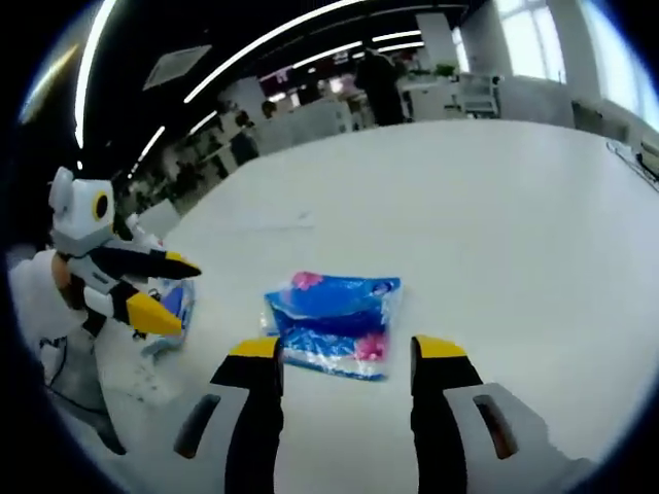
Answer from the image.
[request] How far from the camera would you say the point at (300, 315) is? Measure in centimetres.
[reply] 20.1
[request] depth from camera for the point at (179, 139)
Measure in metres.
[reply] 3.539
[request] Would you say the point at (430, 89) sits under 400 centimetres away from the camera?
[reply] Yep
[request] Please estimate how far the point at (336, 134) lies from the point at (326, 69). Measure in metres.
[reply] 2.538
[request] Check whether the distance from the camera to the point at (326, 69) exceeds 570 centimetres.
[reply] Nope
